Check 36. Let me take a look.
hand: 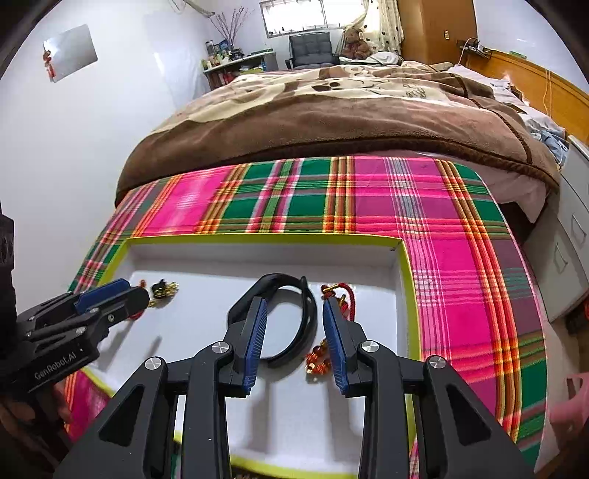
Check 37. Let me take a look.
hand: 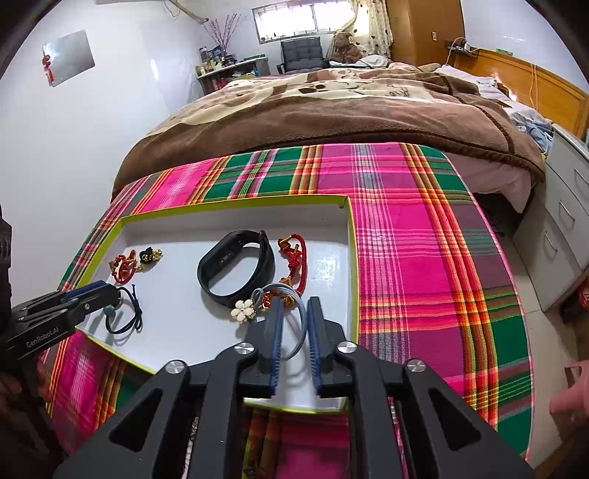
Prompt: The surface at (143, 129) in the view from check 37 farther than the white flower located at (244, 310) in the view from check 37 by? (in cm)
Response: 122.3 centimetres

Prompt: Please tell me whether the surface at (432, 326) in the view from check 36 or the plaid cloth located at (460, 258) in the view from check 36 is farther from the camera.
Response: the plaid cloth located at (460, 258) in the view from check 36

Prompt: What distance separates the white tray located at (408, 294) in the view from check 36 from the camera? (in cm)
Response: 12.4 centimetres

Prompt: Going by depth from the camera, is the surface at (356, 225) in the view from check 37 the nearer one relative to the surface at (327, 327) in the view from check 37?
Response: nope

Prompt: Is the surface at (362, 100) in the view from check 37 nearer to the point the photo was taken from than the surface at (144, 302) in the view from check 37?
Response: nope

